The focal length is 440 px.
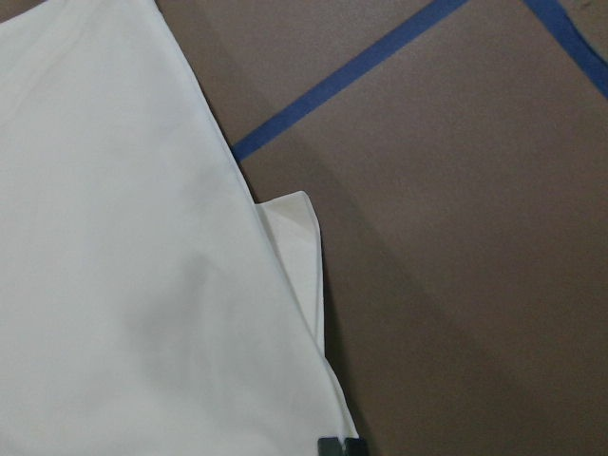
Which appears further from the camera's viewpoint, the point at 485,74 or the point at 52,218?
the point at 52,218

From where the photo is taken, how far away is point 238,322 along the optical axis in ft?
0.673

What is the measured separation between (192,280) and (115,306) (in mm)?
47

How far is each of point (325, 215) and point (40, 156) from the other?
180 mm

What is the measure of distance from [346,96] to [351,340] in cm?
11.4

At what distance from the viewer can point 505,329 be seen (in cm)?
17.7

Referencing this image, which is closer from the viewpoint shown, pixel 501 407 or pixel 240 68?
pixel 501 407

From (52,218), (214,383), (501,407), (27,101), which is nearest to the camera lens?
(501,407)

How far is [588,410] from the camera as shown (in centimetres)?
16.5

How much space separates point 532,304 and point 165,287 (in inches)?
6.54

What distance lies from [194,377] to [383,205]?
4.80 inches

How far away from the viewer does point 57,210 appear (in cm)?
25.1

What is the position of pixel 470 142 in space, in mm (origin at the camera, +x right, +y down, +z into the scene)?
(71, -36, 190)

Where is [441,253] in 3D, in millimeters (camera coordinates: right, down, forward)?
(58, 11, 188)

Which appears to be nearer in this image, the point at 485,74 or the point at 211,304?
the point at 485,74

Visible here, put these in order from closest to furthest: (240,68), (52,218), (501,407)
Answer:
(501,407) → (240,68) → (52,218)

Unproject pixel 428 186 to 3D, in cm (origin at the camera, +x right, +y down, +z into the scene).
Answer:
(5.4, -1.8, 19.3)

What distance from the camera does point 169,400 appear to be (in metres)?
0.214

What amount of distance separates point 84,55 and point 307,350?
217 mm

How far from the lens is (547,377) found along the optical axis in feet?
0.560

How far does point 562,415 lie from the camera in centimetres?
16.8

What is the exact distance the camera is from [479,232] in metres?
0.184

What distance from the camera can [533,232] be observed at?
178mm
